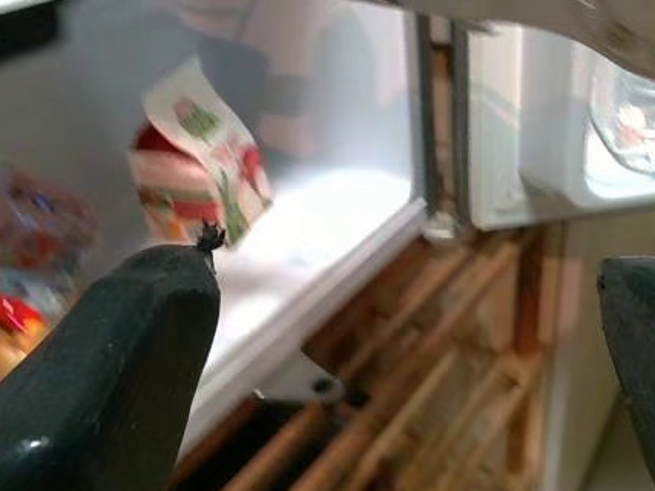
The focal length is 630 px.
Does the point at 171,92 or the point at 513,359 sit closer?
the point at 171,92

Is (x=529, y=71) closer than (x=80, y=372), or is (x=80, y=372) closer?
(x=80, y=372)

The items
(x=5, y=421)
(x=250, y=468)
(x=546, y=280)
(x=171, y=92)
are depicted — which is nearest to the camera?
(x=5, y=421)

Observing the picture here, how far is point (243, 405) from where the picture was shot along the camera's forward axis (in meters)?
0.358

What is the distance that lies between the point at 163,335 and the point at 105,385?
13mm

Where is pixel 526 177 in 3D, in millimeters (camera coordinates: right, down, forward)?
(137, -47, 418)

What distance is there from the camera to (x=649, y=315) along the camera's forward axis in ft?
0.269

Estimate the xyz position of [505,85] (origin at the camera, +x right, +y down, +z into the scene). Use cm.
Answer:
(11.6, -10.4, 39.4)

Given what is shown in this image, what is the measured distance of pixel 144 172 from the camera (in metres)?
0.407

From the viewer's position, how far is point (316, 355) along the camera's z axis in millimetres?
392

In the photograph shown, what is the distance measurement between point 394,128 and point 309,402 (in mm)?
207

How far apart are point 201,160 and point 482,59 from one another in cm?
19.1

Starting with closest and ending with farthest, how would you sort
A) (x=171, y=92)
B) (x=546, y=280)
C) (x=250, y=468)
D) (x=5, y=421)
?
(x=5, y=421) < (x=250, y=468) < (x=171, y=92) < (x=546, y=280)

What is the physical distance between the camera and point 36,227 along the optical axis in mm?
353

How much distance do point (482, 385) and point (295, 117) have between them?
28.0 cm

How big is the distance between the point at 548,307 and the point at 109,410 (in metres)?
0.590

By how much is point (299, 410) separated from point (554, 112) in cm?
23.1

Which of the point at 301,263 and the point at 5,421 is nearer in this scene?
the point at 5,421

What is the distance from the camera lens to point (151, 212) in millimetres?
429

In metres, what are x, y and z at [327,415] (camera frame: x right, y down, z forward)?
(0.000, 0.097, 0.360)

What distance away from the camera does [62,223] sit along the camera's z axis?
0.363 m

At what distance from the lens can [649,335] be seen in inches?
3.26

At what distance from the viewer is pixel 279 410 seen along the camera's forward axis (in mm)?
365
